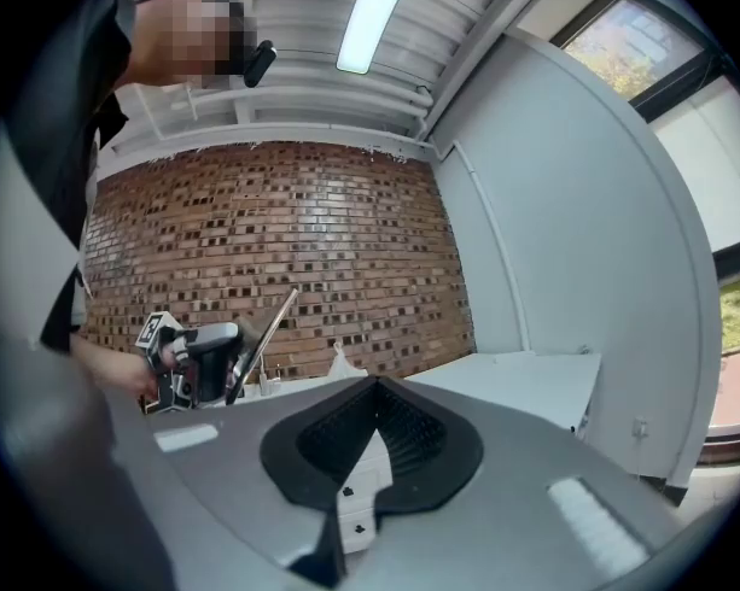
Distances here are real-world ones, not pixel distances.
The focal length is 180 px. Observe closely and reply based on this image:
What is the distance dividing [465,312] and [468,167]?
103.3 centimetres

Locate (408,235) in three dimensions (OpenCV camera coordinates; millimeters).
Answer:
(257, -400, 1162)

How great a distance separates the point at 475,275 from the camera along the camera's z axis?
3.714 feet

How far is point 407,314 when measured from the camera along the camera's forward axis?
1.05m

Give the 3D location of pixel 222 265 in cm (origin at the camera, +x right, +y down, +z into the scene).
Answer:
(-78.2, -14.8, 81.7)

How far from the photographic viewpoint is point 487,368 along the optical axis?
0.78 m

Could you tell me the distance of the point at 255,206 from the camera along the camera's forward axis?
0.92m

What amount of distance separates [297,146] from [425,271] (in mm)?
1310

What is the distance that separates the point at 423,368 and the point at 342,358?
20.36 inches

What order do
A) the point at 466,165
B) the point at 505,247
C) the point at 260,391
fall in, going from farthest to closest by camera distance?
1. the point at 466,165
2. the point at 505,247
3. the point at 260,391

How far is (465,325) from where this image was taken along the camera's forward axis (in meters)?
1.16

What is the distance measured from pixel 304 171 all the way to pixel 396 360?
1327 mm

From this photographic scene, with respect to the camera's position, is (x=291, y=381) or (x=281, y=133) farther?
(x=281, y=133)

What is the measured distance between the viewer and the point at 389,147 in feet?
4.28

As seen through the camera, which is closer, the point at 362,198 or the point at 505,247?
the point at 505,247

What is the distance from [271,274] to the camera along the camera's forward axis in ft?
2.90

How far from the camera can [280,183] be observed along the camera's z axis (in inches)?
38.65

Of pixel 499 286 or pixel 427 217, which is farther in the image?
pixel 427 217

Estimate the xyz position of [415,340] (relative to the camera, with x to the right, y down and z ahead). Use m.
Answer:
(0.268, 0.268, 1.040)

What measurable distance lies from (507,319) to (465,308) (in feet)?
1.03

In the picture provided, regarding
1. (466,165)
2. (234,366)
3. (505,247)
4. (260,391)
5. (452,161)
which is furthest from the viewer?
(452,161)

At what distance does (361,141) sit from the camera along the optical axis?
1.23 m

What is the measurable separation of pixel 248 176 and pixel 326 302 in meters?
0.98
